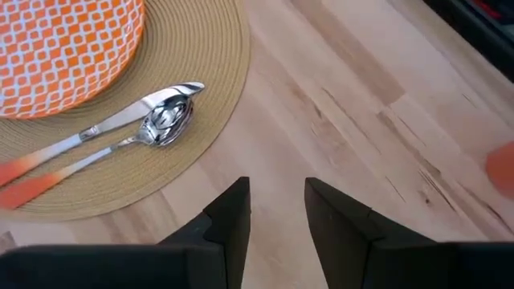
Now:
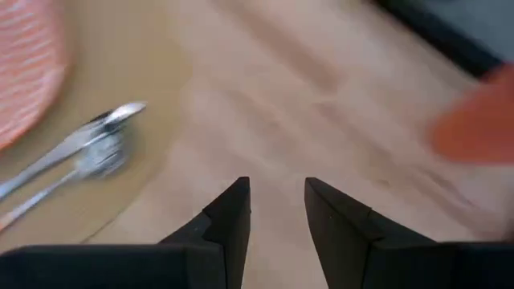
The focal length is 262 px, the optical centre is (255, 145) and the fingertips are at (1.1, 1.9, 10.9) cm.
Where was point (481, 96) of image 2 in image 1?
out of view
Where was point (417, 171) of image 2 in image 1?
[463, 193]
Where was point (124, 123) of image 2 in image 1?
[183, 100]
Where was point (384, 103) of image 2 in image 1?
[444, 123]
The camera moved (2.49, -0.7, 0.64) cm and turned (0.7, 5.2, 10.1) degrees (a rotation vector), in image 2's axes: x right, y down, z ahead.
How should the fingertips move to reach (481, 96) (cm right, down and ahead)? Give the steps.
Same point in image 1: out of view, so can't triangulate
Depth by eye: about 18.1 cm
Right of the camera: about 15.8 cm
Down from the camera: about -3.4 cm
From the fingertips = (right, down, depth) - fingertips = (15.8, -3.4, 18.1) - (1.1, 1.9, 10.9) = (14.7, -5.3, 7.2) cm
If I closed now, would that point be between the fingertips? no
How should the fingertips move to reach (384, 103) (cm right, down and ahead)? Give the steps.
Same point in image 1: (444, 123)
Lens distortion: small
Corrected for the turn = (444, 123) rotated by (-0.7, -5.2, -10.1) degrees = (404, 98)
Parallax in x = 404 - 384 = 20 px
Pixels from centre = 404 - 255 = 149 px
Depth = (focal length * move right - pixels from centre * move ahead) / parallax = (262 * 2.49 - 149 * 0.64) / 20 = (652.38 - 95.36) / 20 = 557.02 / 20 = 27.9 cm
Right of the camera = (x - centre x) * depth / focal length = (384 - 255) * 27.9 / 262 = 13.7 cm
Down from the camera = (y - centre y) * depth / focal length = (103 - 145) * 27.9 / 262 = -4.5 cm
From the fingertips = (right, down, depth) - fingertips = (13.7, -4.5, 27.9) - (1.1, 1.9, 10.9) = (12.6, -6.4, 17.0) cm
If I closed now, would that point be between the fingertips? no
